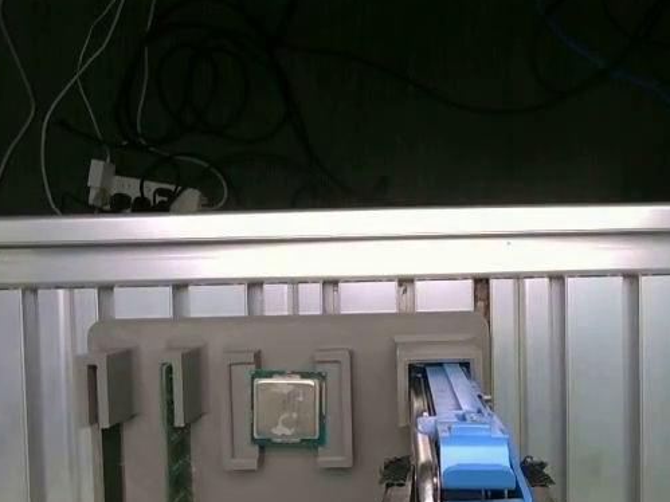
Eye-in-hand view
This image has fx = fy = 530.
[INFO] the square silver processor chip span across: 3.4 cm
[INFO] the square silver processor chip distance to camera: 25.7 cm
